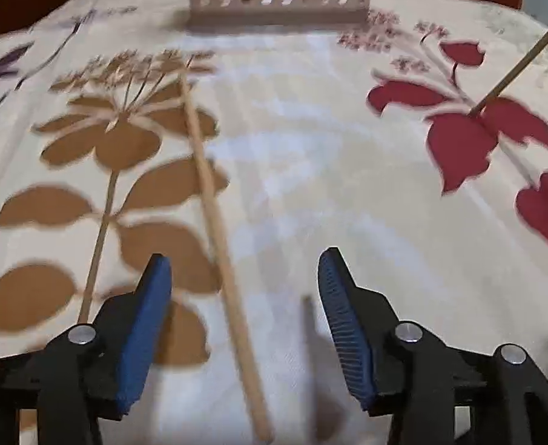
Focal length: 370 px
The camera is separated from the spot at x=245, y=201 by 0.180 meters.
The vector from the spot at x=245, y=201 to the spot at x=254, y=97 has a length of 0.094 meters.
Comparing the spot at x=120, y=272 and the spot at x=51, y=192, the smaller distance from the camera belongs to the spot at x=120, y=272.
The spot at x=88, y=107 is at a depth of 0.229 meters.
The real-world distance between the spot at x=120, y=272 and the spot at x=369, y=119 is approximately 0.172 meters.
The spot at x=254, y=97 is at a depth of 0.239 meters.
